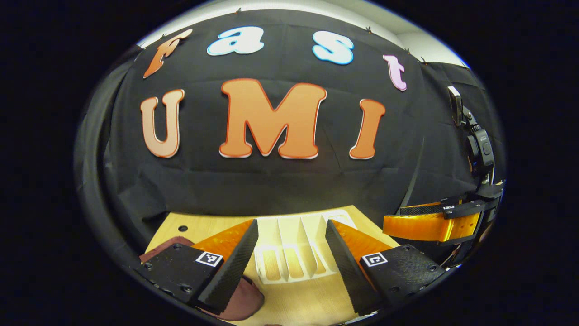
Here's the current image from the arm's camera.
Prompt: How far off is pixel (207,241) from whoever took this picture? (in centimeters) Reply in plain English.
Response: Pixel (207,241) sits 8.8 cm from the camera.

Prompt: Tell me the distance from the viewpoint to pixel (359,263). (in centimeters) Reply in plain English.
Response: The distance from the camera to pixel (359,263) is 6.3 cm.

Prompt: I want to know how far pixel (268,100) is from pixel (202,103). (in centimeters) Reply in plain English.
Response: distance from pixel (268,100) to pixel (202,103) is roughly 24.2 cm

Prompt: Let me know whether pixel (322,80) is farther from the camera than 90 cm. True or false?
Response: false

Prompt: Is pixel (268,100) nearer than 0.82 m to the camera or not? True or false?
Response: true

